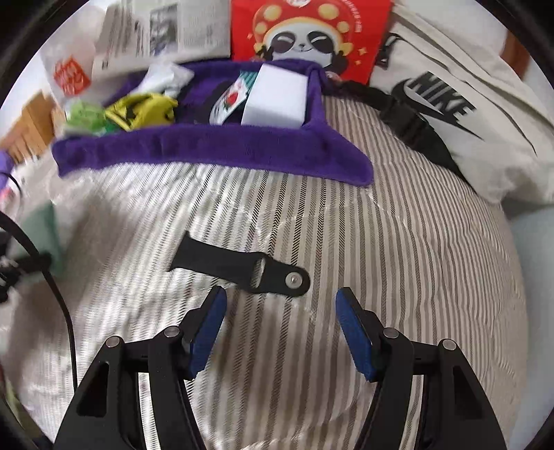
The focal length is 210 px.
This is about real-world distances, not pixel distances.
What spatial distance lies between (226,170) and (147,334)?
0.145 metres

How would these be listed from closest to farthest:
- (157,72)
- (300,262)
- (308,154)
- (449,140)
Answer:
1. (300,262)
2. (308,154)
3. (449,140)
4. (157,72)

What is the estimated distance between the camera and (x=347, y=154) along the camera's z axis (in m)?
0.160

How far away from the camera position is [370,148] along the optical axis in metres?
0.208

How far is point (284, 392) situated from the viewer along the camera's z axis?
9.9 cm

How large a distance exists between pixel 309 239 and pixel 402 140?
20.0 centimetres

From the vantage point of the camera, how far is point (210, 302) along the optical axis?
0.318ft

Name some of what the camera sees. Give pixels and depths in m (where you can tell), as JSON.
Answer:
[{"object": "beige Nike bag", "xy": [450, 114]}, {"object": "glove", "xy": [41, 225]}, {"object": "black watch strap", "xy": [239, 264], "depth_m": 0.137}, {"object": "white block", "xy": [277, 97], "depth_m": 0.161}, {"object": "towel", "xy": [207, 148], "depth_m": 0.164}]

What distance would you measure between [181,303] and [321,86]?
0.315 meters

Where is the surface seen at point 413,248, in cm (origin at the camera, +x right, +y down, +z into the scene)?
(10.8, 1.1, 15.0)

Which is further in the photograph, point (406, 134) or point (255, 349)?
point (406, 134)

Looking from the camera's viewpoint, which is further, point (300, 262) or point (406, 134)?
point (406, 134)

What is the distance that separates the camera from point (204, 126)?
0.496 ft

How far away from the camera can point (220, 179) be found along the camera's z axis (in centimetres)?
17.0

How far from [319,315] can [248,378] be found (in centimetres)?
5.8

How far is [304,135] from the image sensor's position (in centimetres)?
15.1

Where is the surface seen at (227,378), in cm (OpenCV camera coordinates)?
(-3.2, 8.4, 10.1)

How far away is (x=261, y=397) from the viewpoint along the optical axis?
0.317 feet
